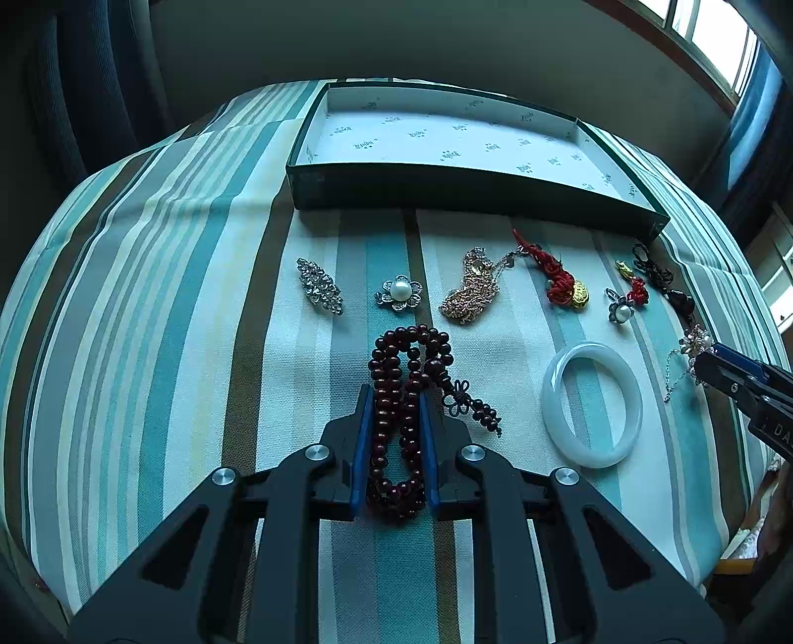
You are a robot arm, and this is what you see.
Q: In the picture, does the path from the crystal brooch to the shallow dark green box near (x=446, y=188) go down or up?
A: up
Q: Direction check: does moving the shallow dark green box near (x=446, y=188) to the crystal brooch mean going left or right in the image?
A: left
